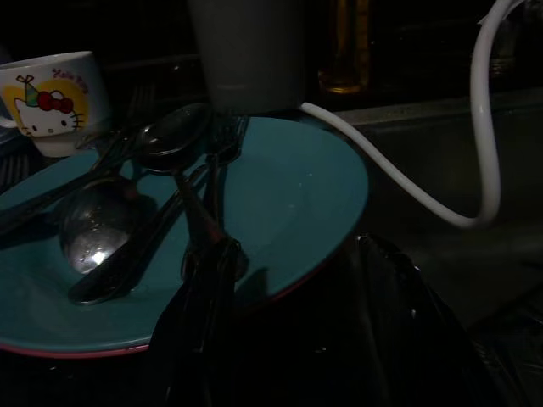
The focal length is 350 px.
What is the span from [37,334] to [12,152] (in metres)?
0.282

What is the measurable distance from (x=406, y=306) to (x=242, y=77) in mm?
313

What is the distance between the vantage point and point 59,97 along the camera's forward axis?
0.301m

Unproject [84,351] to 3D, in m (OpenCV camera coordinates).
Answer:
(-0.059, 0.048, 0.110)

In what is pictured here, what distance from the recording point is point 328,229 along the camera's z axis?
0.154 meters

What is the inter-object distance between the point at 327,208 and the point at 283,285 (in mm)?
62

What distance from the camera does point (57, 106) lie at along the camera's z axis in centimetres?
30.3

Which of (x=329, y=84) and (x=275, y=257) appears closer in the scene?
(x=275, y=257)

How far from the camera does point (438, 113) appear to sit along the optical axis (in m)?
0.387

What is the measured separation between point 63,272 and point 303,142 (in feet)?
0.540

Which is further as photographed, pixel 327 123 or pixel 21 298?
pixel 327 123

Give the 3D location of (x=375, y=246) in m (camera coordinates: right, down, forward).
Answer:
(0.030, 0.013, 0.098)

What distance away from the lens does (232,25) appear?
0.320 metres

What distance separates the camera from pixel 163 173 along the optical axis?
0.249 meters

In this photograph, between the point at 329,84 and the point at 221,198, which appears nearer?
the point at 221,198

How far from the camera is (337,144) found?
22.1cm

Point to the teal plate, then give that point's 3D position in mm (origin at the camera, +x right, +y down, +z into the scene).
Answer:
(288, 187), at (12, -9, 214)

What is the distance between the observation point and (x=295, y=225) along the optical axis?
17.6cm
